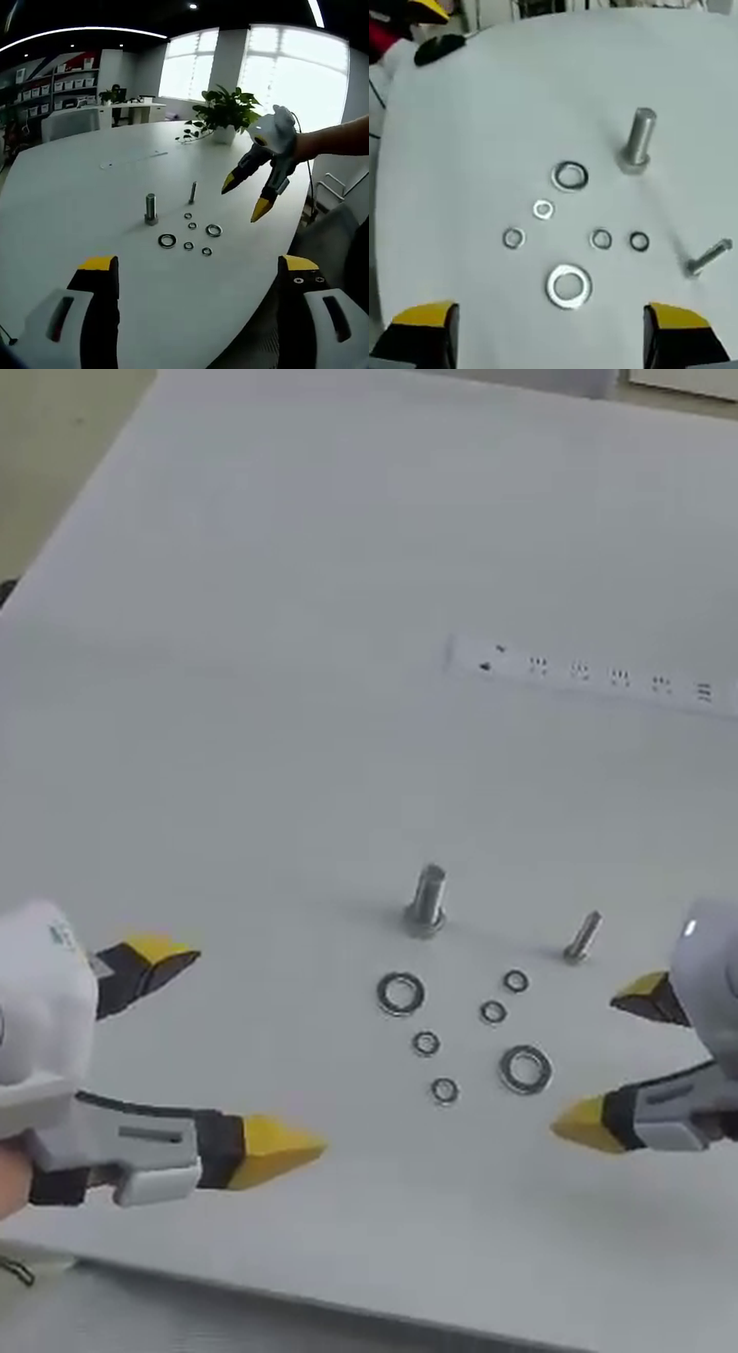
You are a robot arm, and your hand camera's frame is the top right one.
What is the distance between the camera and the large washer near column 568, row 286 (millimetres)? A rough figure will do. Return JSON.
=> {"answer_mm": 188}
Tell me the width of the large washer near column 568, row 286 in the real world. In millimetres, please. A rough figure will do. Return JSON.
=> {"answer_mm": 34}
